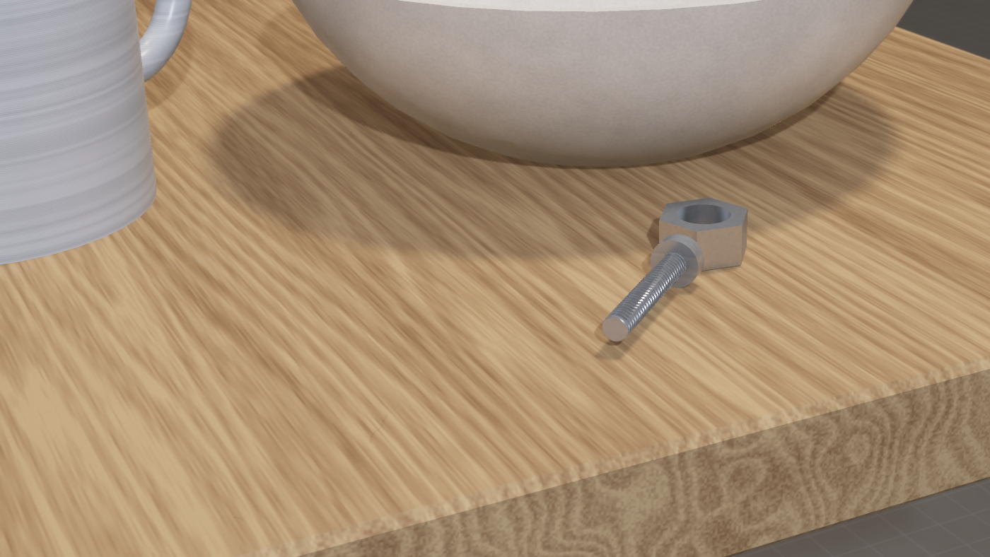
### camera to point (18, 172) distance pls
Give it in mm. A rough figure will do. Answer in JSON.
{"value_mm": 400}

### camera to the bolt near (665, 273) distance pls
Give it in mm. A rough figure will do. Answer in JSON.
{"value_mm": 369}

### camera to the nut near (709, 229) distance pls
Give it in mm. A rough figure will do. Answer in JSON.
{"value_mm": 386}

